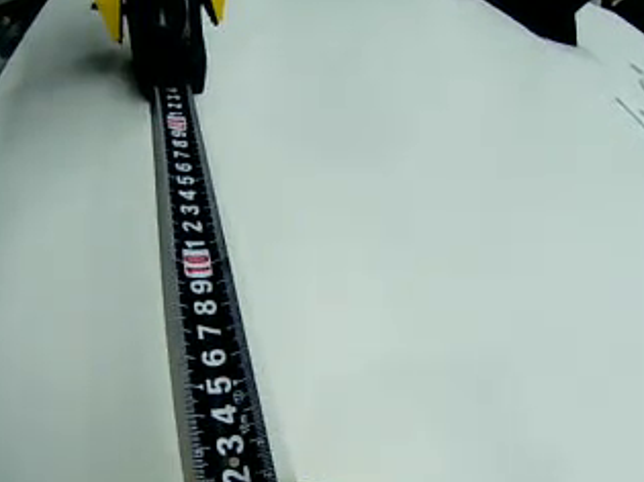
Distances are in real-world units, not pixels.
Judging from the image, how far is point (499, 5) from point (510, 162)? 37.6cm
Need depth of point (508, 303) from the camera. 18.0cm
What's the camera depth reading for point (189, 5)? 22.2cm
